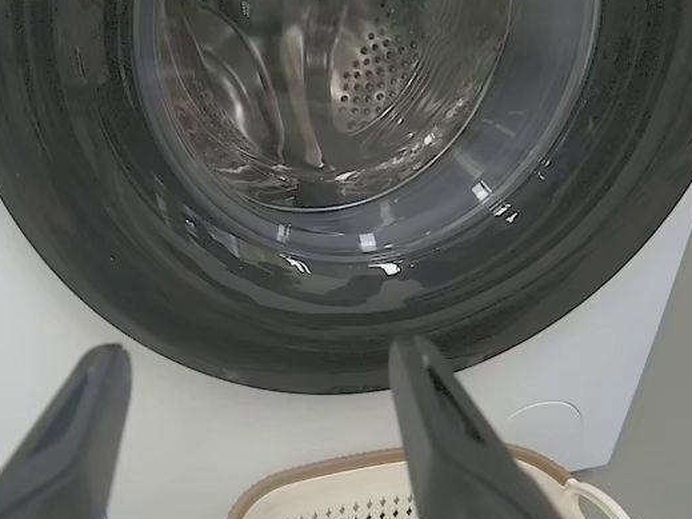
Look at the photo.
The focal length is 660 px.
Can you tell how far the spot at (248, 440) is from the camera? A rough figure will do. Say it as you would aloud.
fifty-three centimetres
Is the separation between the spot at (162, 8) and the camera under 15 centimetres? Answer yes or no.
no
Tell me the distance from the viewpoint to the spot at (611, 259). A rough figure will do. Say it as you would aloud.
forty-nine centimetres
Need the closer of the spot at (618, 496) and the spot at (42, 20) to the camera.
the spot at (42, 20)
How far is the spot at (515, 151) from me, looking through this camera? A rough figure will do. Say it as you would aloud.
forty-eight centimetres
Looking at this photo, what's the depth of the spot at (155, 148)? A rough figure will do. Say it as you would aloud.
thirty-nine centimetres
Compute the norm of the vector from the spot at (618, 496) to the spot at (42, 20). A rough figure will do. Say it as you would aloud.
sixty-six centimetres
